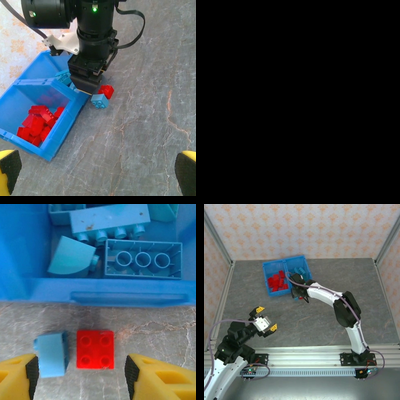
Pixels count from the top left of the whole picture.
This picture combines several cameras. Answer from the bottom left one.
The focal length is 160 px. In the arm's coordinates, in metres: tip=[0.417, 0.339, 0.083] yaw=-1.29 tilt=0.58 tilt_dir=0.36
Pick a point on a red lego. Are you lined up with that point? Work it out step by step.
Red lego: pixel (95, 349)
Spot straight below the gripper: (84, 349)
Error right in the picture ≈ 0.009 m
Error up in the picture ≈ -0.001 m
Picture right, in the arm's axes = (cos(yaw), sin(yaw)) = (cos(-1.29), sin(-1.29)) = (0.277, -0.961)
Picture up, in the arm's axes = (-sin(yaw), cos(yaw)) = (0.961, 0.277)
Move = error right × picture right + error up × picture up = 0.009 × (0.277, -0.961) + (-0.001) × (0.961, 0.277) = (0.002, -0.009) m
Target = tip + move = (0.417, 0.339) + (0.002, -0.009) = (0.419, 0.330) m
Distance to move = √(0.002² + (-0.009)²) = 0.009 m
Lined up (within 0.02 m)? 0.009 < 0.02, so yes
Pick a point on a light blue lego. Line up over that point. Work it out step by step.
Light blue lego: pixel (51, 355)
Spot straight below the gripper: (84, 349)
Error right in the picture ≈ -0.025 m
Error up in the picture ≈ -0.003 m
Picture right, in the arm's axes = (cos(yaw), sin(yaw)) = (cos(-1.29), sin(-1.29)) = (0.277, -0.961)
Picture up, in the arm's axes = (-sin(yaw), cos(yaw)) = (0.961, 0.277)
Move = error right × picture right + error up × picture up = -0.025 × (0.277, -0.961) + (-0.003) × (0.961, 0.277) = (-0.010, 0.023) m
Target = tip + move = (0.417, 0.339) + (-0.010, 0.023) = (0.407, 0.362) m
Distance to move = √((-0.010)² + 0.023²) = 0.025 m
Already lined up (within 0.02 m)? 0.025 ≥ 0.02, so no
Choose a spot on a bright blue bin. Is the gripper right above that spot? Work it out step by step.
Bright blue bin: pixel (128, 297)
Spot straight below the gripper: (84, 349)
Error right in the picture ≈ 0.029 m
Error up in the picture ≈ 0.037 m
Picture right, in the arm's axes = (cos(yaw), sin(yaw)) = (cos(-1.29), sin(-1.29)) = (0.277, -0.961)
Picture up, in the arm's axes = (-sin(yaw), cos(yaw)) = (0.961, 0.277)
Move = error right × picture right + error up × picture up = 0.029 × (0.277, -0.961) + 0.037 × (0.961, 0.277) = (0.044, -0.018) m
Target = tip + move = (0.417, 0.339) + (0.044, -0.018) = (0.461, 0.321) m
Distance to move = √(0.044² + (-0.018)²) = 0.048 m
Lined up (within 0.02 m)? 0.048 ≥ 0.02, so no
